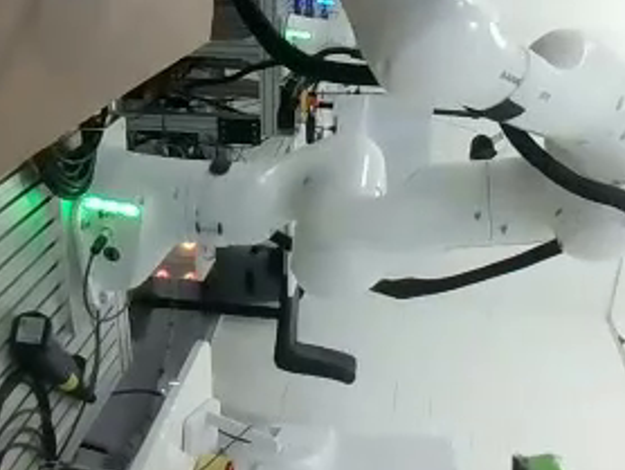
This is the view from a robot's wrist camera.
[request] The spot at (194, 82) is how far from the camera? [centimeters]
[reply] The spot at (194, 82) sits about 292.1 cm away.
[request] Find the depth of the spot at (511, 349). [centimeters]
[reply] 449.7 cm or so.
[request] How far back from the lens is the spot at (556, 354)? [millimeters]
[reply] I'd say 4463 mm.
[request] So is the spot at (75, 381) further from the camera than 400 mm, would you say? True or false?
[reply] True.
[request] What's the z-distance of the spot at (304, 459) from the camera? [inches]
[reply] The spot at (304, 459) sits about 53.3 in away.
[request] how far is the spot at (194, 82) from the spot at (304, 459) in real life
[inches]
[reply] I get 73.8 in.
